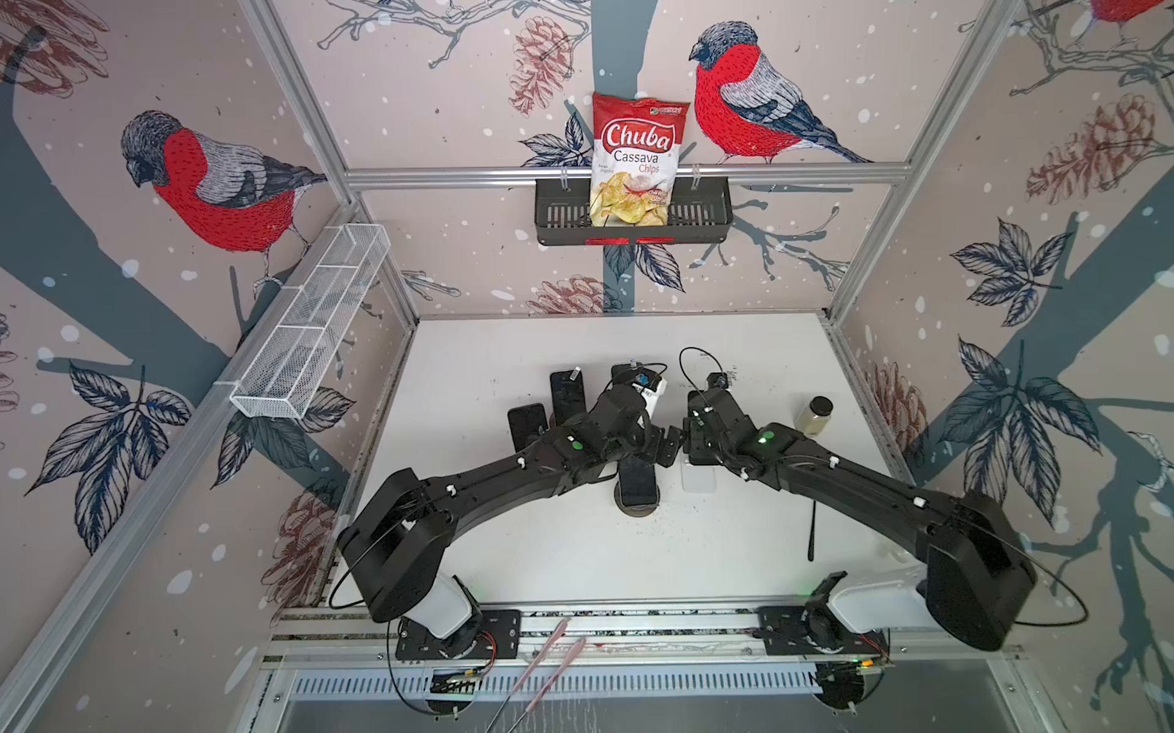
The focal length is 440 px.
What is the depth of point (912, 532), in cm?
45.2
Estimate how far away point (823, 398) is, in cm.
93.3
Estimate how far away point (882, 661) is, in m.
0.708
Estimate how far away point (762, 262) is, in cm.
116.6
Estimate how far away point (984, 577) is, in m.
0.418
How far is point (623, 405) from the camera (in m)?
0.622
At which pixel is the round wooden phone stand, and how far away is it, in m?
(638, 511), 0.876 m
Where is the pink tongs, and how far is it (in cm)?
(546, 649), 72.3 cm
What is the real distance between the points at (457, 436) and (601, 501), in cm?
35.5
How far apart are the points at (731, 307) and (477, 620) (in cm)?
98.2
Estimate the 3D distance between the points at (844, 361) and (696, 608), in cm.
73.2
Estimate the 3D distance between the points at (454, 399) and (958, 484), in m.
1.058
